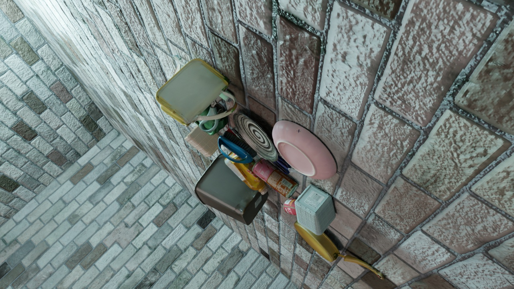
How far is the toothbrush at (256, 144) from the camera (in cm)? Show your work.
Edges: (239, 124), (278, 157)
Physical size across the view ≈ 15.9 cm
Apparent size = sqrt((278 - 239)^2 + (157 - 124)^2) = 51 px
Focal length ≈ 370 px
Depth = focal length * physical size / apparent size = 370 * 15.9 / 51 = 115.4 cm
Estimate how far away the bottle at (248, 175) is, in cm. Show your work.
Edges: (229, 153), (267, 191)
Physical size across the view ≈ 19.2 cm
Apparent size = sqrt((267 - 229)^2 + (191 - 153)^2) = 54 px
Depth = focal length * physical size / apparent size = 370 * 19.2 / 54 = 131.6 cm
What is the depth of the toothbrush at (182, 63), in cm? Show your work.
Edges: (173, 59), (227, 88)
Physical size across the view ≈ 16.9 cm
Apparent size = sqrt((227 - 173)^2 + (88 - 59)^2) = 61 px
Depth = focal length * physical size / apparent size = 370 * 16.9 / 61 = 102.5 cm
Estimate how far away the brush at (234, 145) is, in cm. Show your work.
Edges: (218, 137), (252, 162)
Physical size across the view ≈ 13.2 cm
Apparent size = sqrt((252 - 218)^2 + (162 - 137)^2) = 42 px
Depth = focal length * physical size / apparent size = 370 * 13.2 / 42 = 116.3 cm
